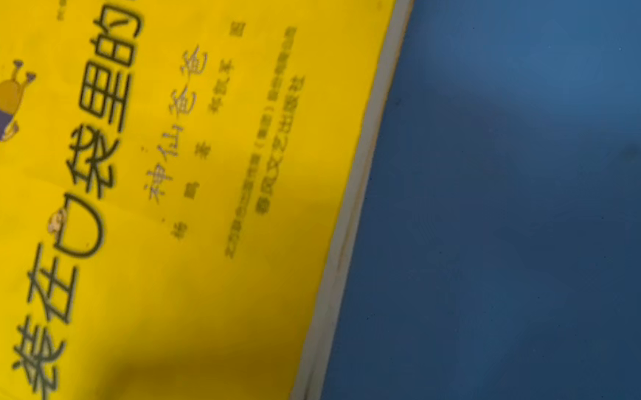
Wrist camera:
Prompt: Find the real distance, not the image one, between the point at 302,9 and the point at 541,169.
Response: Somewhere around 72 millimeters.

Prompt: Guess how far the point at 610,272 is from the lens.
Response: Close to 128 millimeters.

Prompt: Camera distance of the point at 319,99?
Response: Depth: 100 millimeters.

Prompt: Guess how far the point at 302,9 is from the lens.
Response: Close to 103 millimeters.

Prompt: How much extra distance from the camera does the point at 499,87 have compared with the point at 233,93?
Response: Around 41 millimeters deeper.

Prompt: Is the point at 541,169 in excess of 70 millimeters from the lens?
Response: yep

